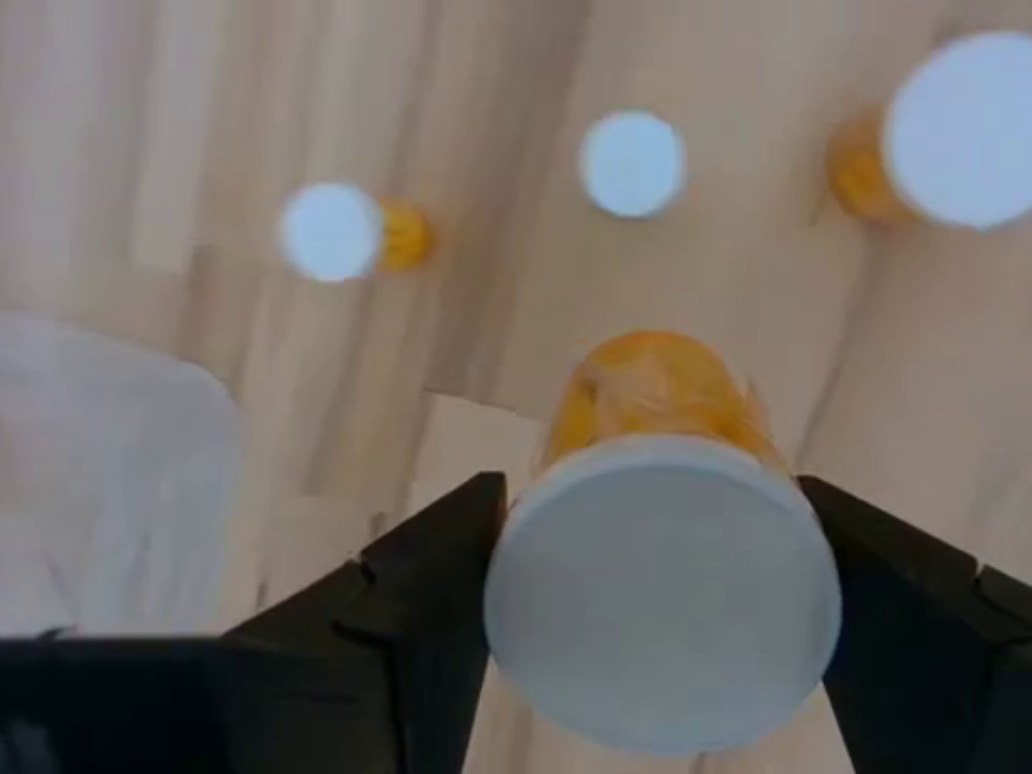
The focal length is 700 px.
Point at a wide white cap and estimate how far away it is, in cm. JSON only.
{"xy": [334, 216], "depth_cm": 18.1}
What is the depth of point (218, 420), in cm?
25.8
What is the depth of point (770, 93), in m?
0.231
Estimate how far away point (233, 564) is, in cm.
26.9
